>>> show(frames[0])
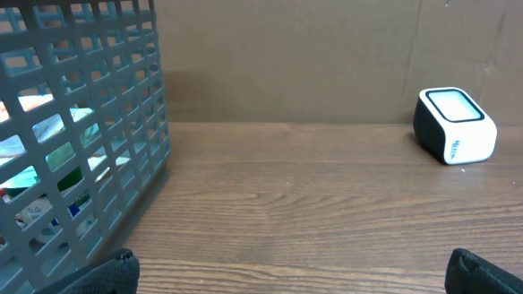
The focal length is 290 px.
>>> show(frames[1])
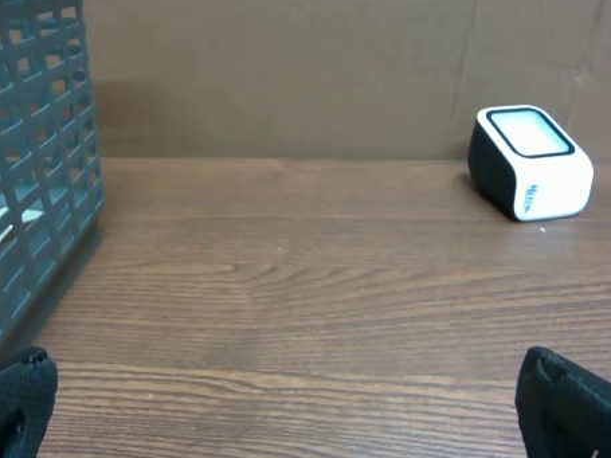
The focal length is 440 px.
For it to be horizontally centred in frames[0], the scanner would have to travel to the left.
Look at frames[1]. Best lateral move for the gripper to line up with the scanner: right.
